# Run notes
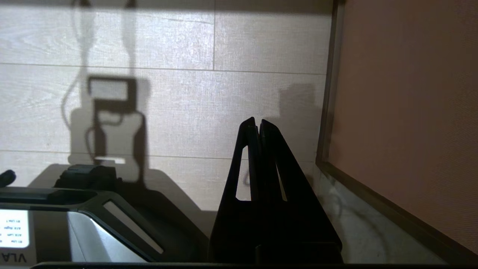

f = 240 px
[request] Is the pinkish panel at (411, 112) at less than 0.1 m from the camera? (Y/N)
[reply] N
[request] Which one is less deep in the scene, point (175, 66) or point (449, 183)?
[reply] Between point (175, 66) and point (449, 183), the one that comes first in depth is point (449, 183).
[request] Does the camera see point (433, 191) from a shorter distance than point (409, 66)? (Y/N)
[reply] Y
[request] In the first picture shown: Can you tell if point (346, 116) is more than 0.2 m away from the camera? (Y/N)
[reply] Y
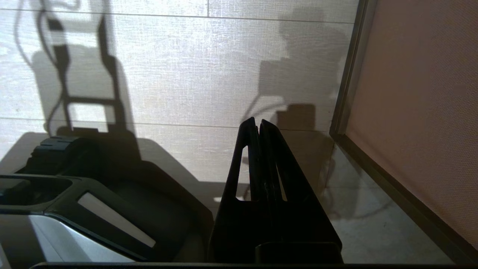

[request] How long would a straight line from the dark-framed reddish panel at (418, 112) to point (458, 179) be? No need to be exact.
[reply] From the dark-framed reddish panel at (418, 112) to point (458, 179) it is 0.08 m.
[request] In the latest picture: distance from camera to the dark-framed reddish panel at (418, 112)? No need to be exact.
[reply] The dark-framed reddish panel at (418, 112) lies at roughly 0.27 m from the camera.
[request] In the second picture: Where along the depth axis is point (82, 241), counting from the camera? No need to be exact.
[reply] Judging by eye, point (82, 241) is 0.27 m from the camera.
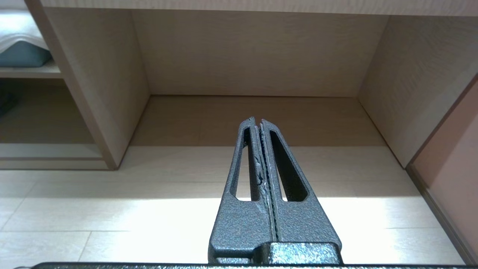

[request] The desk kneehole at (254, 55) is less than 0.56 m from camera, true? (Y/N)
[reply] N
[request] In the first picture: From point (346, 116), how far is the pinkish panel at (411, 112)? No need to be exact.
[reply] Taking depth into account, point (346, 116) and the pinkish panel at (411, 112) are 0.17 m apart.
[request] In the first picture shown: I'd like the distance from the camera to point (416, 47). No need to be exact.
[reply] The depth of point (416, 47) is 0.28 m.
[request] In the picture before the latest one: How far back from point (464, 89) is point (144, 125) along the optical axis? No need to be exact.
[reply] The depth offset of point (144, 125) relative to point (464, 89) is 0.27 m.
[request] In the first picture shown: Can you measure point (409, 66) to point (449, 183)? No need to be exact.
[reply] The distance from point (409, 66) to point (449, 183) is 0.14 m.
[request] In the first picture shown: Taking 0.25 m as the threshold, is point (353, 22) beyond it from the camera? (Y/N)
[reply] Y
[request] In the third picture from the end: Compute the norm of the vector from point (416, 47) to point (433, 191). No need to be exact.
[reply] The vector from point (416, 47) to point (433, 191) has a length of 0.16 m.
